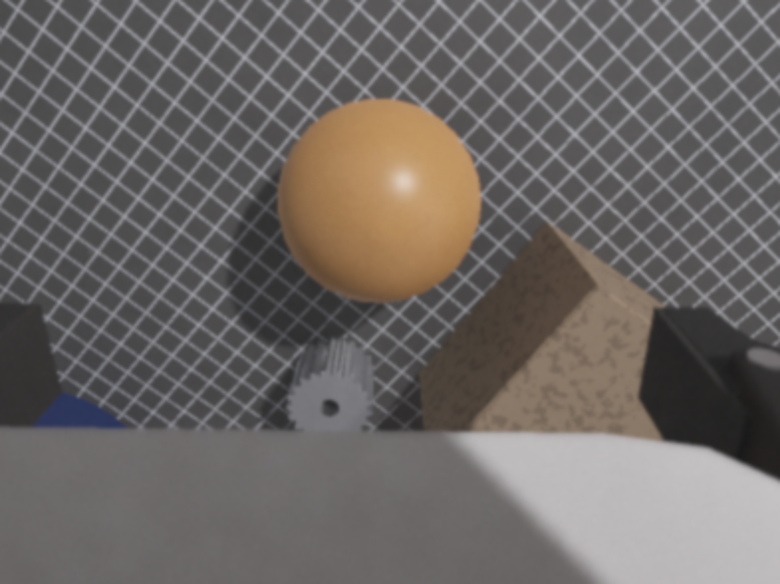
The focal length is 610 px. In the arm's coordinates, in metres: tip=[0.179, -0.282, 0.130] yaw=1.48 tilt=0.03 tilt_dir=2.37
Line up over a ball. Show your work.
Ball: pixel (378, 201)
Going straight down, the gripper lands at: (357, 257)
Offset right in the picture ≈ 0.006 m
Offset up in the picture ≈ 0.015 m
Picture right, in the arm's axes = (cos(yaw), sin(yaw)) = (cos(1.48), sin(1.48)) = (0.091, 0.996)
Picture up, in the arm's axes = (-sin(yaw), cos(yaw)) = (-0.996, 0.091)
Move = offset right * picture right + offset up * picture up = 0.006 * (0.091, 0.996) + 0.015 * (-0.996, 0.091) = (-0.014, 0.007) m
Target = tip + move = (0.179, -0.282) + (-0.014, 0.007) = (0.165, -0.275) m
Distance to move = sqrt((-0.014)^2 + 0.007^2) = 0.016 m
Lined up already (within 0.02 m)? 0.016 < 0.02, so yes
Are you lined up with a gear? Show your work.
Gear: pixel (336, 380)
Going straight down, the gripper lands at: (357, 257)
Offset right in the picture ≈ -0.010 m
Offset up in the picture ≈ -0.055 m
Picture right, in the arm's axes = (cos(yaw), sin(yaw)) = (cos(1.48), sin(1.48)) = (0.091, 0.996)
Picture up, in the arm's axes = (-sin(yaw), cos(yaw)) = (-0.996, 0.091)
Move = offset right * picture right + offset up * picture up = -0.010 * (0.091, 0.996) + (-0.055) * (-0.996, 0.091) = (0.054, -0.015) m
Target = tip + move = (0.179, -0.282) + (0.054, -0.015) = (0.233, -0.297) m
Distance to move = sqrt(0.054^2 + (-0.015)^2) = 0.056 m
Lined up (within 0.02 m)? 0.056 >= 0.02, so no
